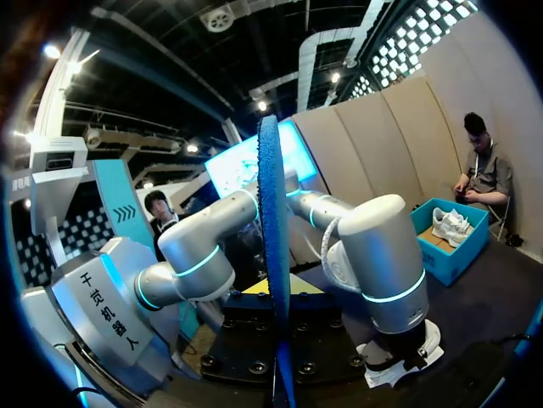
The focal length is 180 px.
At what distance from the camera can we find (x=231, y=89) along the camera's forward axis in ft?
14.11

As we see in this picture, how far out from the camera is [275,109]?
5.64 m

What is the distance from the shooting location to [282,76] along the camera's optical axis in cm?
437.8

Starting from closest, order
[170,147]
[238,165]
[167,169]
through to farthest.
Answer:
[238,165]
[170,147]
[167,169]

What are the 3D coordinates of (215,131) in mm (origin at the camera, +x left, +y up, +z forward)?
(2378, 2686, 5455)

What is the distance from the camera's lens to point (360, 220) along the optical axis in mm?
182

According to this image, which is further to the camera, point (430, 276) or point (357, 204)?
point (357, 204)

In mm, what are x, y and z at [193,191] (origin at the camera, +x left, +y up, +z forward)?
(1297, 250, 2344)

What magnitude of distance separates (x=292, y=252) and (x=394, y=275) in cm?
230.4

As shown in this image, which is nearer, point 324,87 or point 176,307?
point 176,307

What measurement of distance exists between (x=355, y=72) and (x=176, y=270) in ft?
22.42

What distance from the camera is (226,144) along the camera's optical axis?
574.6cm

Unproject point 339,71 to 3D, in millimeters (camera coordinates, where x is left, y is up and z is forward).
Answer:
(-1883, 4611, 4497)

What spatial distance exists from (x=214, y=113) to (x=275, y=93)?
2.22 meters

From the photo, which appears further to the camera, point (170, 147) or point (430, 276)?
point (170, 147)

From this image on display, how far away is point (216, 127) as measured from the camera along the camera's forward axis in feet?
17.80

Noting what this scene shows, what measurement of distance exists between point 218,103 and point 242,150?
13.340ft

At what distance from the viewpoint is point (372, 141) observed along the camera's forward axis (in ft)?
6.66

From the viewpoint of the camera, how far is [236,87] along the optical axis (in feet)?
14.05

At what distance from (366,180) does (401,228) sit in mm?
2198

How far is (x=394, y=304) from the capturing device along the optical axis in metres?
0.17

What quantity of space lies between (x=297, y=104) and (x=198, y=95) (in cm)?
343.0

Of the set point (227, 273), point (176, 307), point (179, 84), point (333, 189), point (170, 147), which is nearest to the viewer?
point (227, 273)
